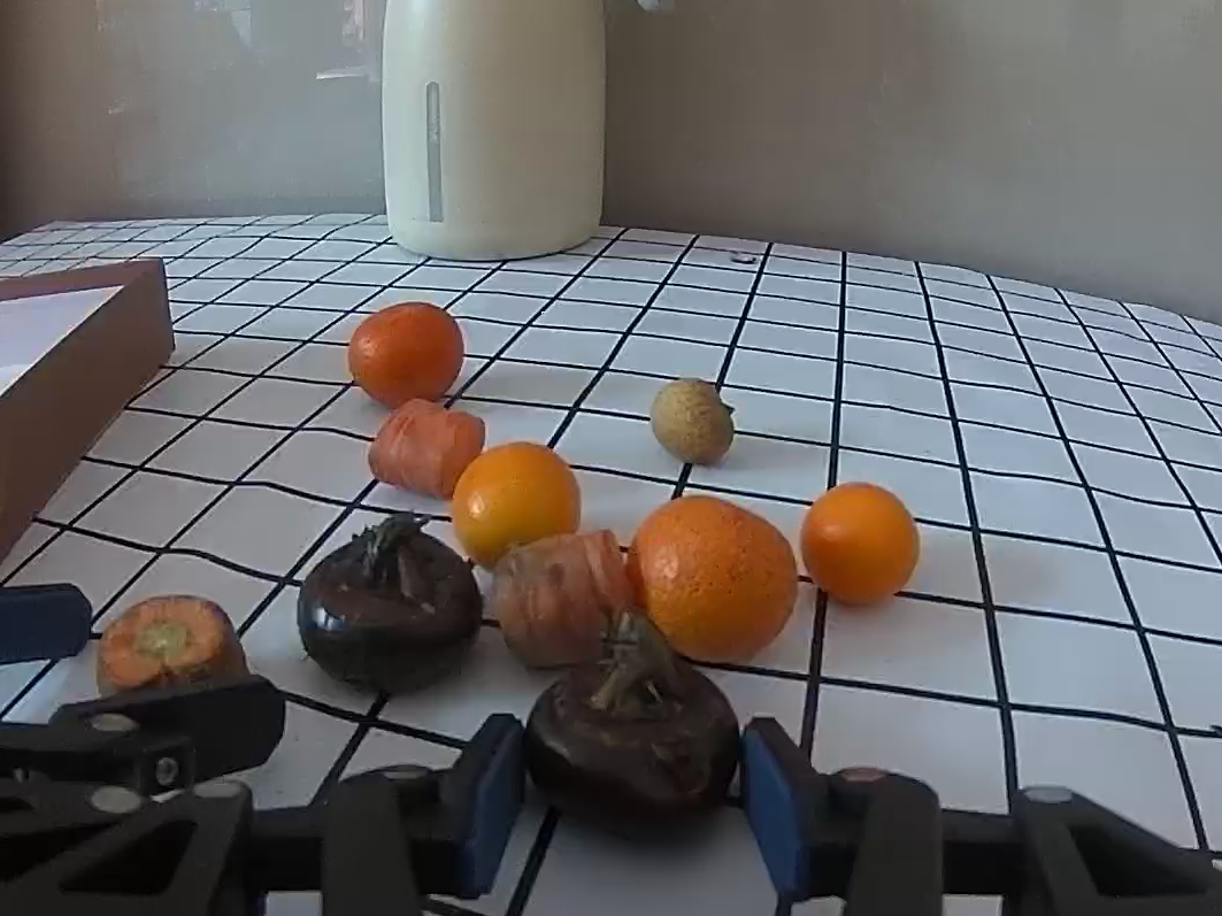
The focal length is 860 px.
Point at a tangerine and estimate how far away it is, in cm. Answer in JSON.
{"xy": [709, 567], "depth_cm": 18.6}
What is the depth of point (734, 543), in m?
0.189
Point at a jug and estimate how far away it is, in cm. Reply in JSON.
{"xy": [492, 53], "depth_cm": 40.8}
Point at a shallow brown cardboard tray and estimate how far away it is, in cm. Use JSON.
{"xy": [20, 422], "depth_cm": 23.2}
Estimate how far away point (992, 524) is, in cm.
26.2
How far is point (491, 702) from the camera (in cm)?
19.1
